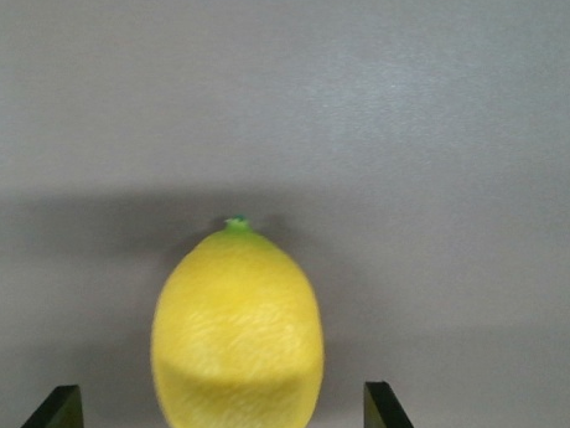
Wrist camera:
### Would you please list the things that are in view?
A lemon, a plain grey surface and two dark gripper tips are in view.

### Compute the norm of the vector from the lemon near x=238, y=345 to pixel x=402, y=393. In cm, please. A rough figure will do. Don't use digits.
Nine centimetres

### i need the depth for pixel x=519, y=263
In cm, please. A rough figure will do. Don't use digits.
Twenty-one centimetres

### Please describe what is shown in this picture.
A yellow lemon with a green tip lies on a plain grey surface, with two dark gripper tips visible at the bottom of the view.

### For this image, determine the depth of pixel x=402, y=393. In cm, please. A rough figure will do. Don't use digits.
Twenty-one centimetres

### distance from camera to the lemon near x=238, y=345? In cm, please. A rough figure will do. Don't use digits.
Sixteen centimetres

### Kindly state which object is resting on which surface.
A lemon on a grey surface.

